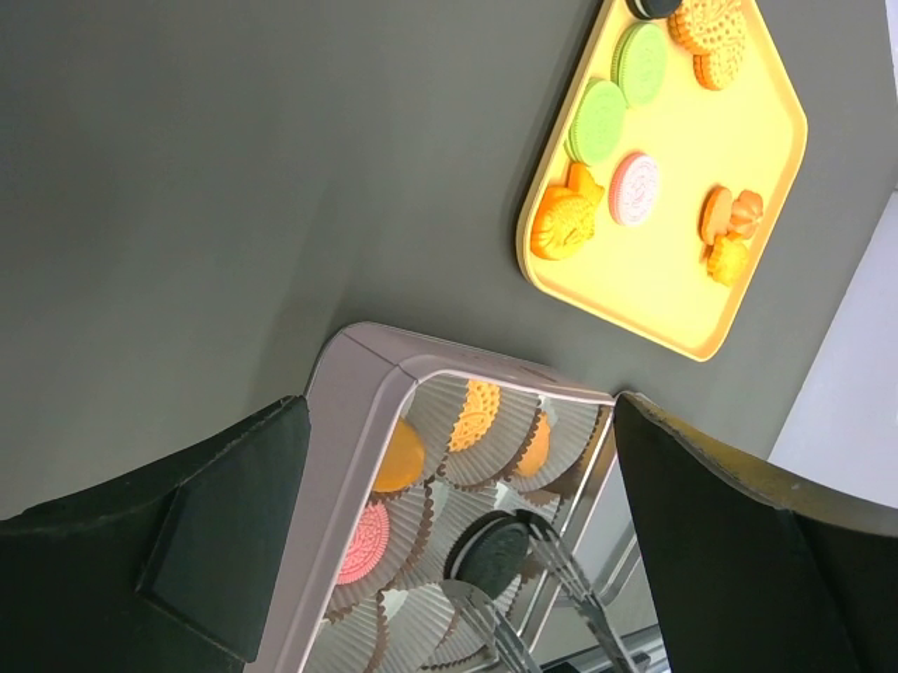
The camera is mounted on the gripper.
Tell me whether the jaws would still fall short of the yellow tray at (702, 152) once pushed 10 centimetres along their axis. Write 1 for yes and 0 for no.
1
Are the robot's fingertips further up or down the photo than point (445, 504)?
up
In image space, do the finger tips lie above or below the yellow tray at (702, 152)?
below
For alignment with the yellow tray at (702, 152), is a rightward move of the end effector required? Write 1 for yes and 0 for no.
1
